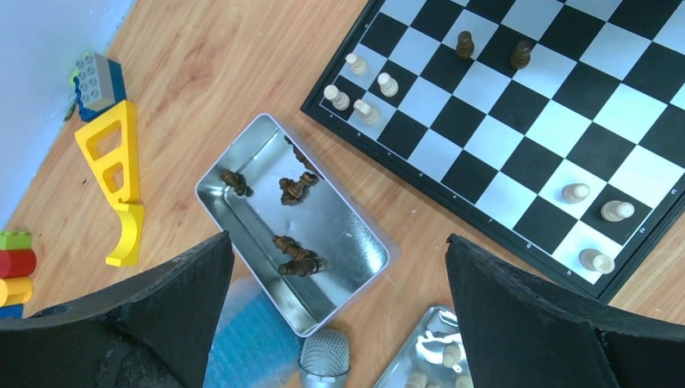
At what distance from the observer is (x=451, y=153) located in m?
0.329

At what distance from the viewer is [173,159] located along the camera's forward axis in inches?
18.01

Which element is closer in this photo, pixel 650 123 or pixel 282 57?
pixel 650 123

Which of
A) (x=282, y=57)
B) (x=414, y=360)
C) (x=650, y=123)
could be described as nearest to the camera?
(x=650, y=123)

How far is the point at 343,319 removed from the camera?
371 millimetres

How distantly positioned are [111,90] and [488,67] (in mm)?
447

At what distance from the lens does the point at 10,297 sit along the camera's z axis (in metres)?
0.497

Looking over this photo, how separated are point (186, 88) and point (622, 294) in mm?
496

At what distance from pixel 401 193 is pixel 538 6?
198mm

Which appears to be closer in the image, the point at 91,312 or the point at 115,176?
the point at 91,312

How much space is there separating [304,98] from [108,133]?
28.3 centimetres

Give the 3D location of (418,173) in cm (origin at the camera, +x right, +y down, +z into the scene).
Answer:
(6.8, -1.8, 33.7)

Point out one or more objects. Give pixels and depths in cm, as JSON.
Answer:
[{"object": "board", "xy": [532, 116], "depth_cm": 30.9}, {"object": "metal tray", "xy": [358, 247], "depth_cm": 36.9}]

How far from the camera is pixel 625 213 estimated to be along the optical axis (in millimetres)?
261

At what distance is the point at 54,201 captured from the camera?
20.52 inches

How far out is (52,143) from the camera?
537 millimetres

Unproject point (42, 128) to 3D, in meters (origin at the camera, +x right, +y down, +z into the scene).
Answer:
(-0.428, -0.094, 0.527)

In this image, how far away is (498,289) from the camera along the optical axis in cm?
10.0
